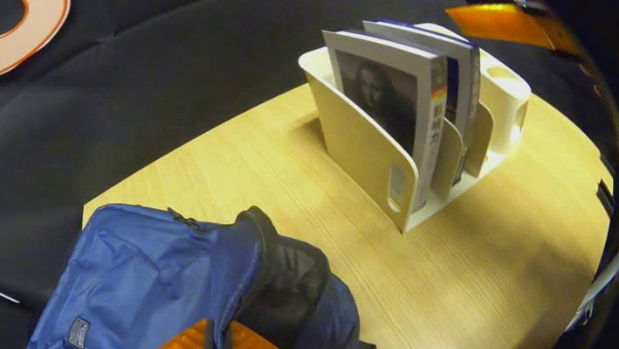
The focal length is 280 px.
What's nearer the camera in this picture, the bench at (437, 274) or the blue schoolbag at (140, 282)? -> The blue schoolbag
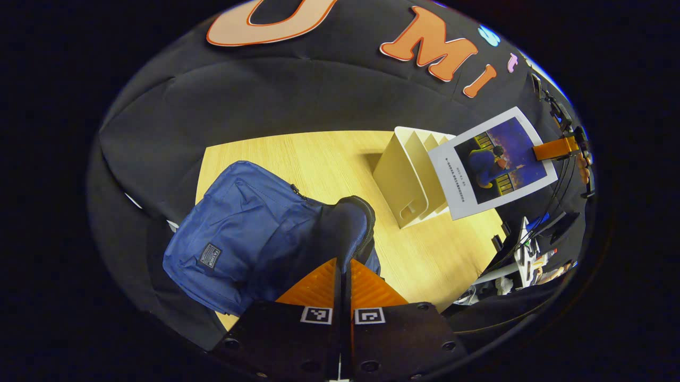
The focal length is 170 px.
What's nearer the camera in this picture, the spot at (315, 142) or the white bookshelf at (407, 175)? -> The white bookshelf at (407, 175)
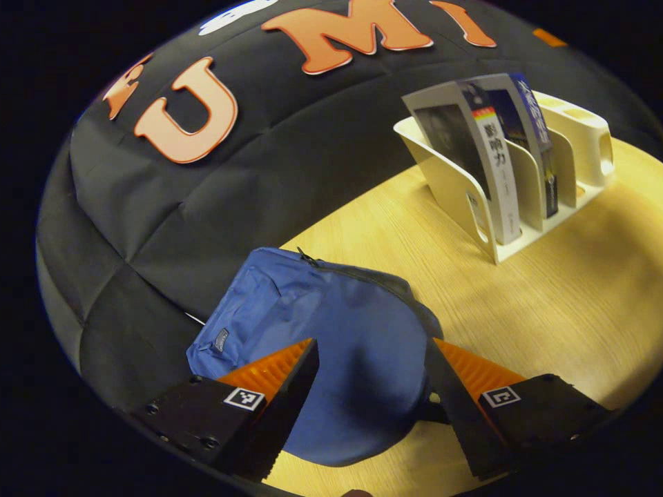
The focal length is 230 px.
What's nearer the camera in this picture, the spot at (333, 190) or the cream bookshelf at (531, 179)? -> The cream bookshelf at (531, 179)
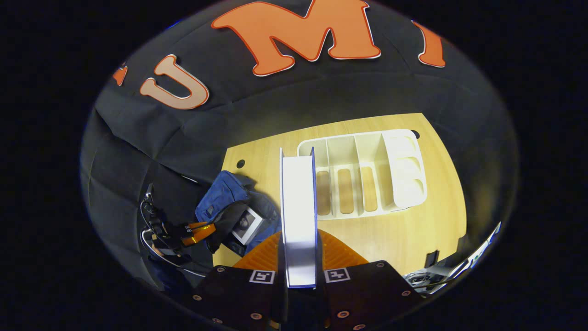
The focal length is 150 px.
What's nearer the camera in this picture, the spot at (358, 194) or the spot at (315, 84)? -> The spot at (315, 84)
